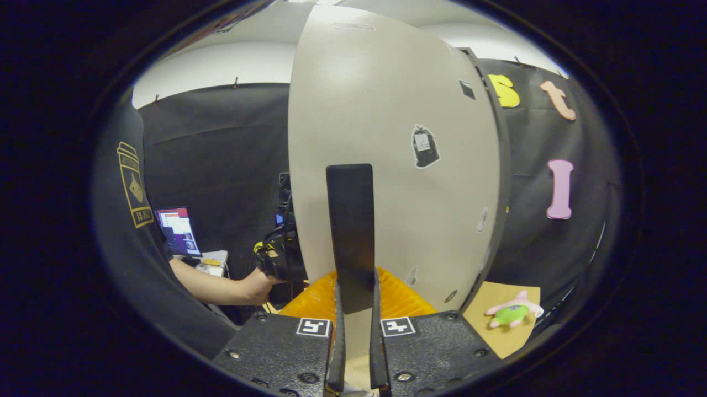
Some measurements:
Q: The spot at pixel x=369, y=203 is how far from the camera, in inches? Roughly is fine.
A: Looks like 5 inches.
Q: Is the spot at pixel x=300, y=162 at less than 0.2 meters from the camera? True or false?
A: true
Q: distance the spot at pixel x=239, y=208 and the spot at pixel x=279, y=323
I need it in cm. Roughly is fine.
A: Looks like 128 centimeters.
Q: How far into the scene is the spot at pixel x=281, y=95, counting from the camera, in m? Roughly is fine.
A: 0.99 meters from the camera.
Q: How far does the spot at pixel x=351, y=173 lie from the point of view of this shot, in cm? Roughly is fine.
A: Roughly 11 centimeters from the viewpoint.
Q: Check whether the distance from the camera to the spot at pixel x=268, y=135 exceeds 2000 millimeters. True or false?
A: false
